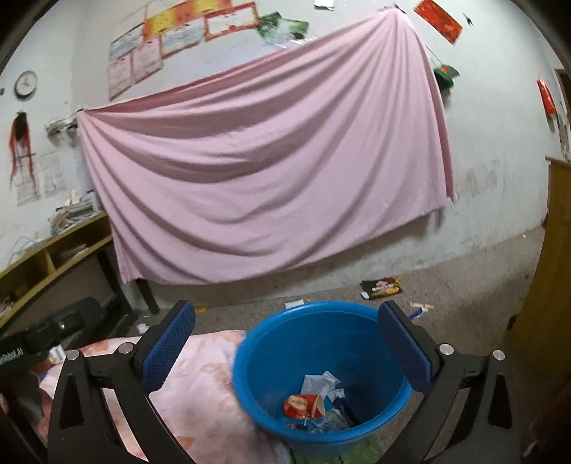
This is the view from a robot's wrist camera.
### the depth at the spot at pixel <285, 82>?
76 cm.

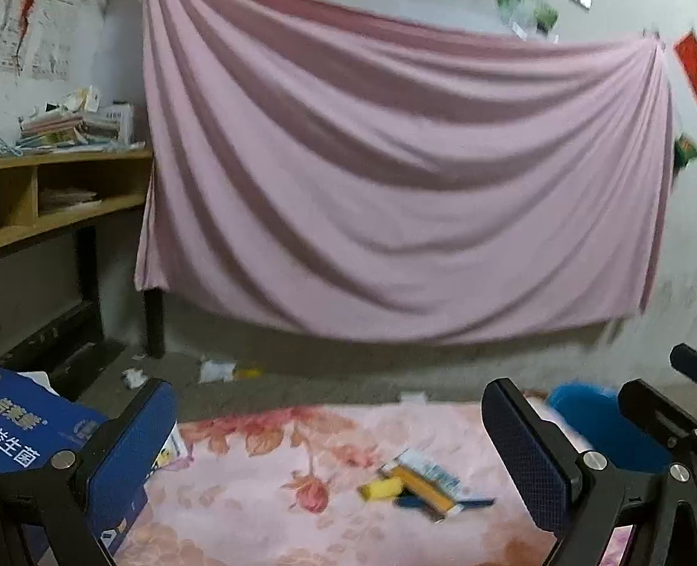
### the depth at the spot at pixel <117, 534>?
14 cm.

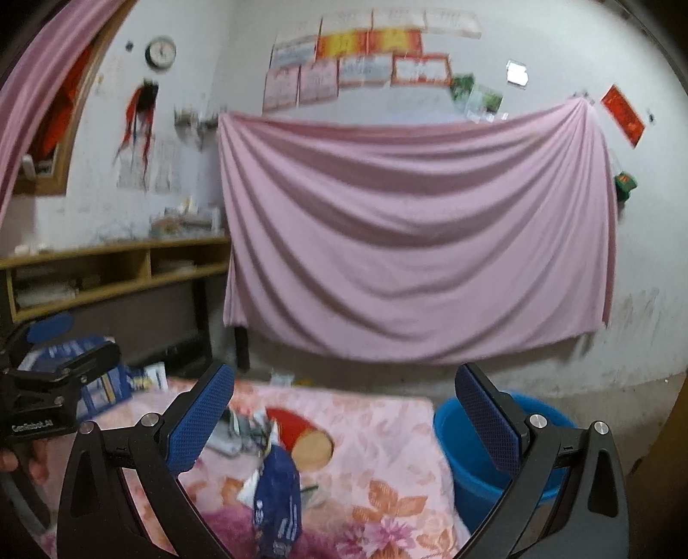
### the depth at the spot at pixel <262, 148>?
104 cm.

